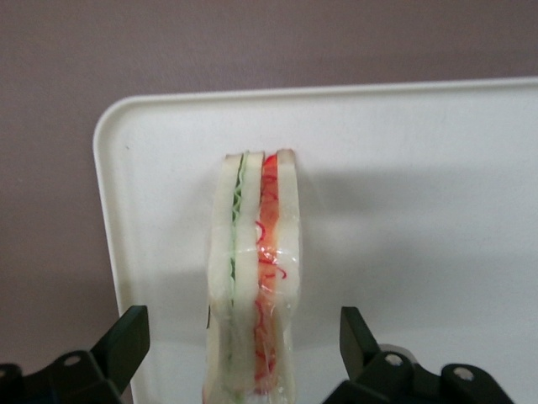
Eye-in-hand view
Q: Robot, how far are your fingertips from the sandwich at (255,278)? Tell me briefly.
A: From the fingertips, the distance to the sandwich at (255,278) comes to 0.8 in.
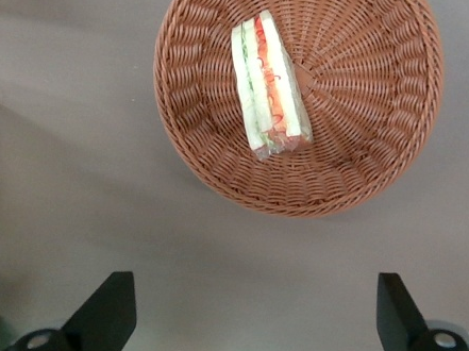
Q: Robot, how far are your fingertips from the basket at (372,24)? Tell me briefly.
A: From the fingertips, the distance to the basket at (372,24) comes to 13.6 in.
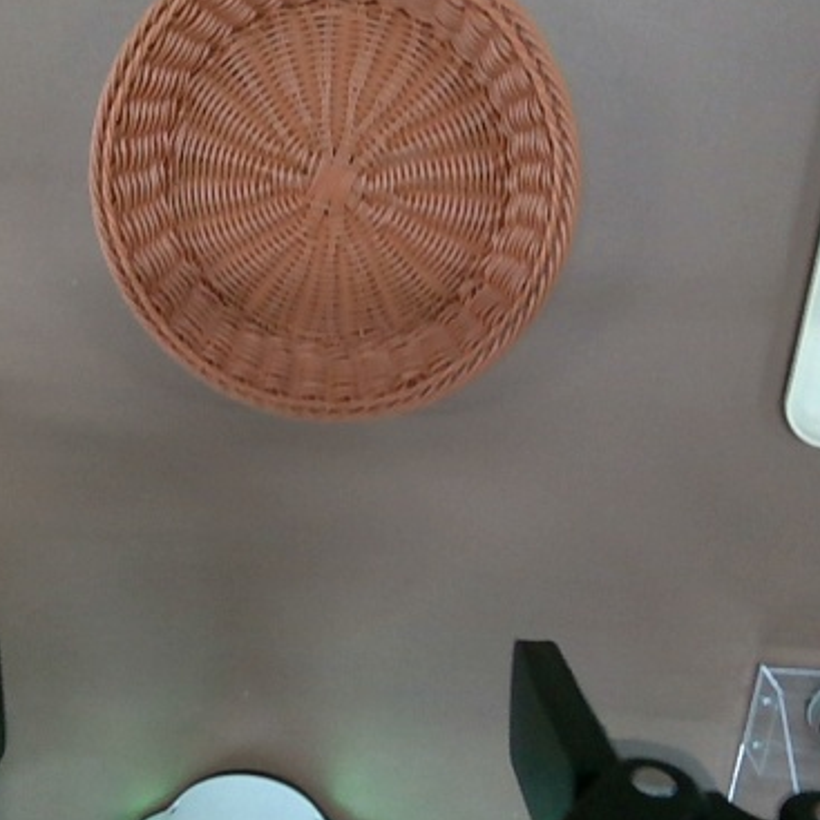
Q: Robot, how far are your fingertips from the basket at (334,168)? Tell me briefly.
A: From the fingertips, the distance to the basket at (334,168) comes to 17.0 in.
